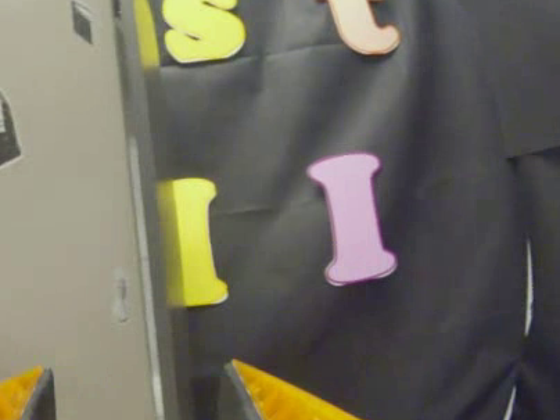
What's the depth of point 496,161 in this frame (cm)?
124.3 centimetres

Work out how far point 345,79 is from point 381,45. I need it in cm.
19.0 centimetres

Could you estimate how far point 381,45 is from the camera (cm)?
125.9 centimetres

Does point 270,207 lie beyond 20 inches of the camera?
Yep

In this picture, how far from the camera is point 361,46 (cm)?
125.5 centimetres

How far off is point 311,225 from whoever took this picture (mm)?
1191 millimetres

